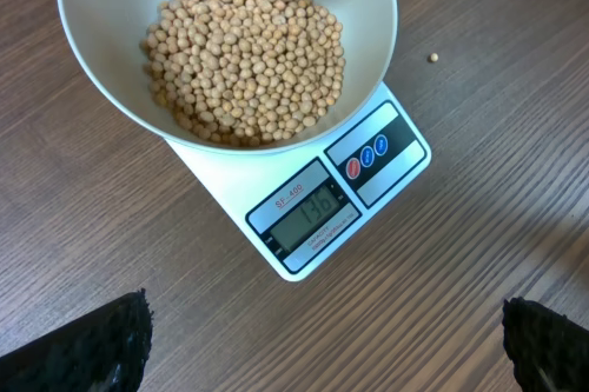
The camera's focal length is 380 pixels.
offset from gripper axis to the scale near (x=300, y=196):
left 2.5 centimetres, down 5.7 centimetres
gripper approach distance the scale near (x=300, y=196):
16.9 centimetres
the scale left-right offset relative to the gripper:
left 2.5 centimetres
